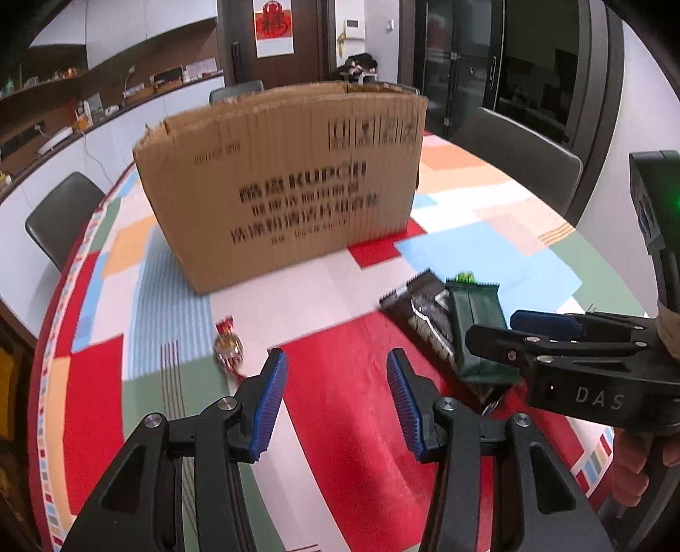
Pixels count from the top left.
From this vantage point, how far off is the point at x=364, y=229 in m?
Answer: 0.251
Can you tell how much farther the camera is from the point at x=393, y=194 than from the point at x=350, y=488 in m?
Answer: 0.104
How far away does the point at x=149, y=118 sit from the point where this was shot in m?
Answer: 1.196
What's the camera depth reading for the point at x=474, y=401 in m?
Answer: 0.158
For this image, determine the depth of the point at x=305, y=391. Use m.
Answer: 0.172
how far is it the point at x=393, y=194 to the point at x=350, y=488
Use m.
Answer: 0.241
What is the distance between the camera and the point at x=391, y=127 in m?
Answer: 0.176
